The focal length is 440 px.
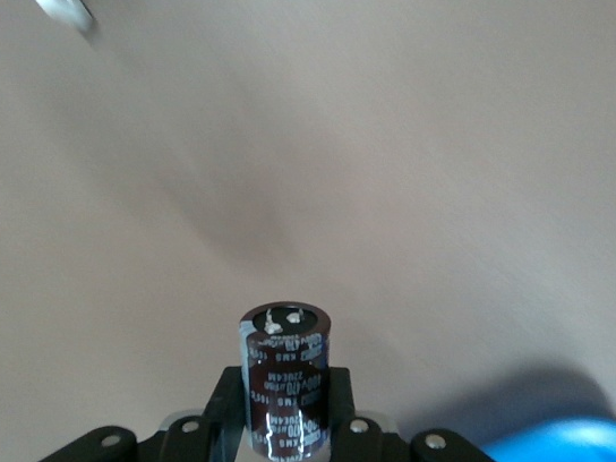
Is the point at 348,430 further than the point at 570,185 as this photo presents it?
No

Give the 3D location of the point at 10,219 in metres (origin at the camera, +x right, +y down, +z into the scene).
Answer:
(-0.176, -0.007, 0.259)

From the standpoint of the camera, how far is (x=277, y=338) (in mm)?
134

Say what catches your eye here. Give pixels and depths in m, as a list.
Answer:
- dark brown electrolytic capacitor [284, 381]: 0.136 m

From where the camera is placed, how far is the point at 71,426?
29.0 cm

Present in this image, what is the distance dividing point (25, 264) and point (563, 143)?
12.00 inches

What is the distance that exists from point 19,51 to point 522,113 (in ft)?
0.850

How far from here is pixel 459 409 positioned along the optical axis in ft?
0.811

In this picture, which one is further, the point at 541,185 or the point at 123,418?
the point at 123,418

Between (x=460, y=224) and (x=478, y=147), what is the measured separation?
0.039 meters

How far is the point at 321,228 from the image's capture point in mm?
234

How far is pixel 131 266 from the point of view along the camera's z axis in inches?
10.05

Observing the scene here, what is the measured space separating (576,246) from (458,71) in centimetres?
10.5

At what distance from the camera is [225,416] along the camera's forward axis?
0.126 metres

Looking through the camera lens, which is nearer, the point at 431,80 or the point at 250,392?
the point at 250,392

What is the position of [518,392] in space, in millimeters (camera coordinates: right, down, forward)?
(117, 90, 240)

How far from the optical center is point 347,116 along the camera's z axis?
8.61 inches

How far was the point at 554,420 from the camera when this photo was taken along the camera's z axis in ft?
0.789
